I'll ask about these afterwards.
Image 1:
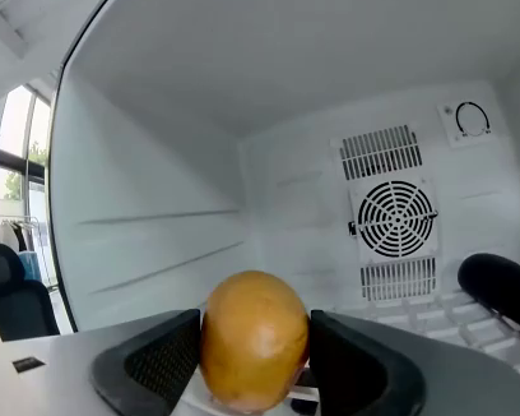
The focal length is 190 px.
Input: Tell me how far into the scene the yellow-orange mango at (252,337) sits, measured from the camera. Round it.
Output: 3 inches
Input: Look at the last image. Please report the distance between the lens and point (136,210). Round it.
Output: 5 inches
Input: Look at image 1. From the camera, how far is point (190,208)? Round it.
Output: 7 inches
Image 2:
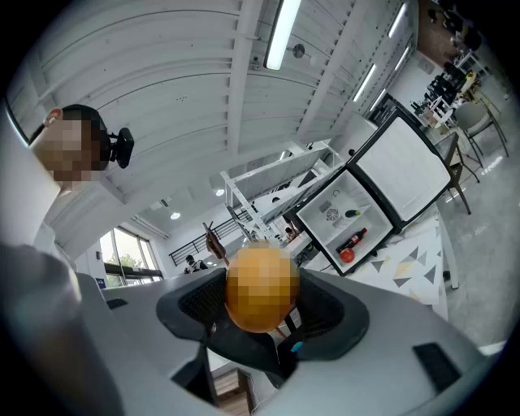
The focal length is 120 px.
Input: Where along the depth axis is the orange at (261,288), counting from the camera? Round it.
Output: 4 inches
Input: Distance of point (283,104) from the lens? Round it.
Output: 73 inches
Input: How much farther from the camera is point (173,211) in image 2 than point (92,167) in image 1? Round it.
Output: 191 inches
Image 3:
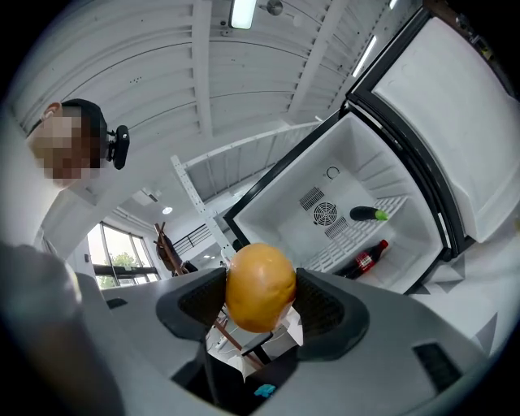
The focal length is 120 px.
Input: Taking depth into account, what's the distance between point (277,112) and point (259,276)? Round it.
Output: 115 inches
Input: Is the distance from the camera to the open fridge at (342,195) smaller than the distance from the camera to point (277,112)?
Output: Yep
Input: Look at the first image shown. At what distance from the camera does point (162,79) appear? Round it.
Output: 5 inches
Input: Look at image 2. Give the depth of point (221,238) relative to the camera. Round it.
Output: 251 inches
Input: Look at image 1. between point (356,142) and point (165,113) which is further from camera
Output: Point (356,142)
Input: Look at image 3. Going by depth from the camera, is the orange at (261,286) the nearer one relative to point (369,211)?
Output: Yep
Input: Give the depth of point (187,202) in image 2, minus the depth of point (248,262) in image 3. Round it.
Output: 199 inches
